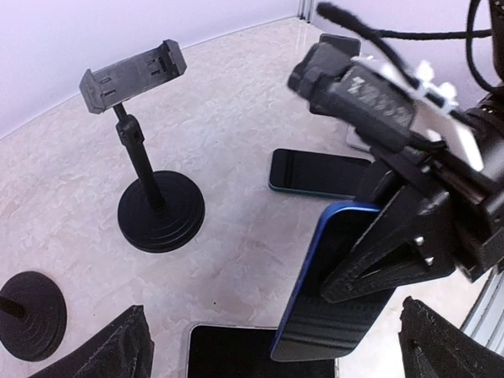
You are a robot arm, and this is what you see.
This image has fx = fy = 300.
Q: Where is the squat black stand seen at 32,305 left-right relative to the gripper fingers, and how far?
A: Something like 0.275 meters left.
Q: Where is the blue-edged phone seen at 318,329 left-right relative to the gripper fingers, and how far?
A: Something like 0.031 meters right.
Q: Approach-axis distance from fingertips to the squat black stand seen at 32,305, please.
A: 0.091 meters ahead.
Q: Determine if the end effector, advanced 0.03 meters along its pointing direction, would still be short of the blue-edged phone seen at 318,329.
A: Yes.
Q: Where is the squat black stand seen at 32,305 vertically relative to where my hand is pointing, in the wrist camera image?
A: Jog 0.154 meters down.
